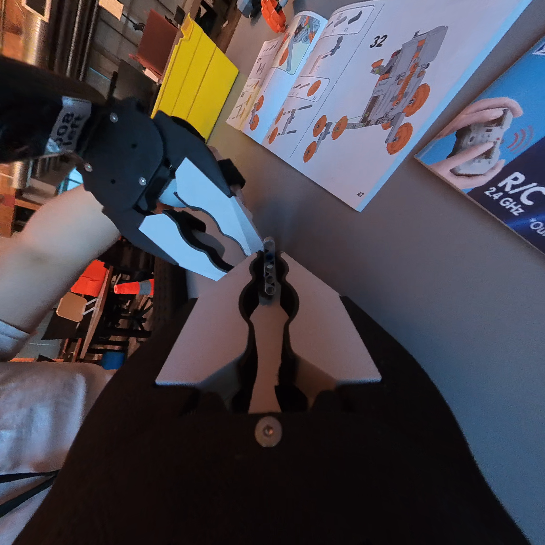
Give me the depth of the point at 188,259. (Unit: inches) 7 inches.
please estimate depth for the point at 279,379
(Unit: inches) 6 inches.
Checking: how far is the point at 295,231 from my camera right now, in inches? 7 inches.
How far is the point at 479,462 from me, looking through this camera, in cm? 7 centimeters.
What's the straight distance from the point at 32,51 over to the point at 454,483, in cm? 738 centimeters.
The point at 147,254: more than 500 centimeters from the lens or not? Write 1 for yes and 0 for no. 0
